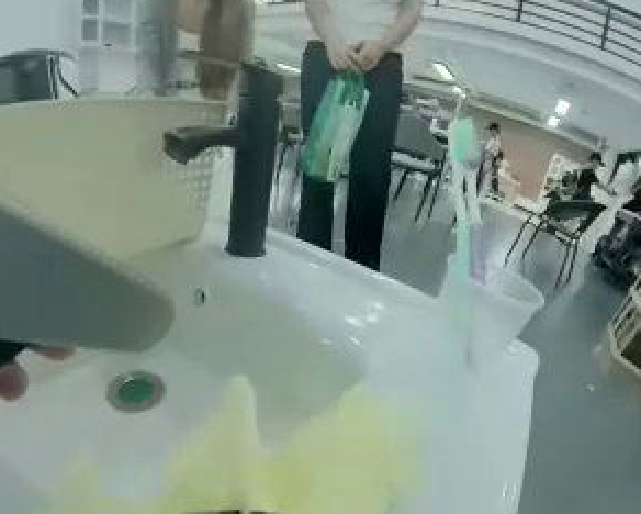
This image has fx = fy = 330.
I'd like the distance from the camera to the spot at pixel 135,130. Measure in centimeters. 24.2 cm
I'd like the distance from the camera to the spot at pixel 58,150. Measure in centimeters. 19.2 cm
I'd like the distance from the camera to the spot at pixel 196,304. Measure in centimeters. 27.1 cm
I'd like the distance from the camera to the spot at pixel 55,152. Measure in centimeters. 19.1 cm
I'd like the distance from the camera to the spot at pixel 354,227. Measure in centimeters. 130.0 cm
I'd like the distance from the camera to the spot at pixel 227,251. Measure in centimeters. 34.2 cm
